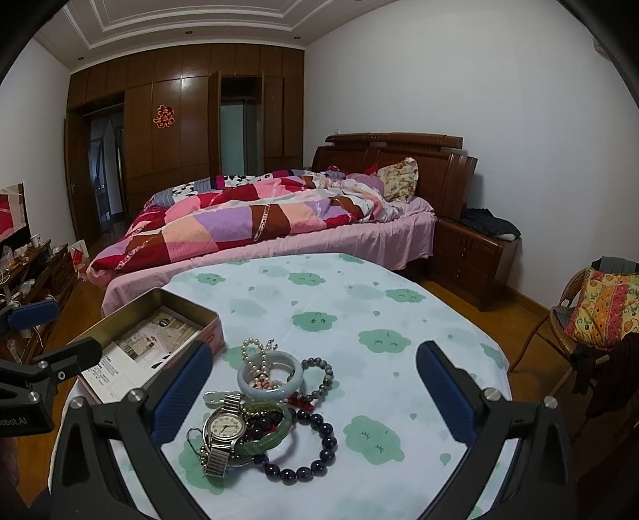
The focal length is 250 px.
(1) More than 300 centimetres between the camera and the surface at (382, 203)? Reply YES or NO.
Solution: NO.
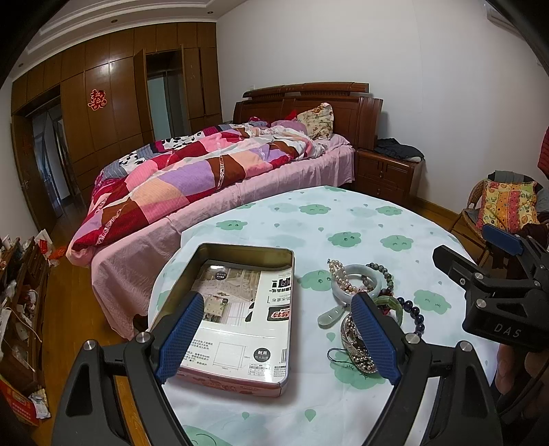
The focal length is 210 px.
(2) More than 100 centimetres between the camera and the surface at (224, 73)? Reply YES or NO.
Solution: YES.
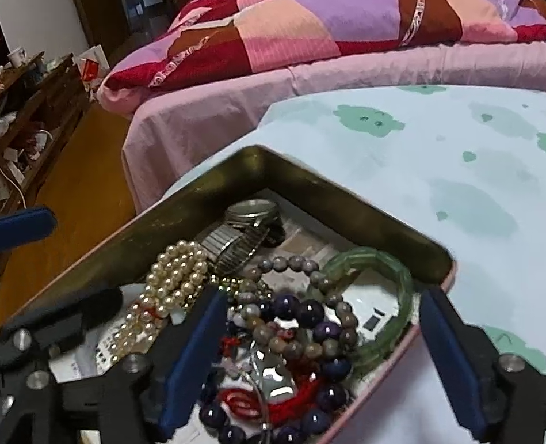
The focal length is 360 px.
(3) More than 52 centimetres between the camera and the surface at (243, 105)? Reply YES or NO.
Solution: YES.
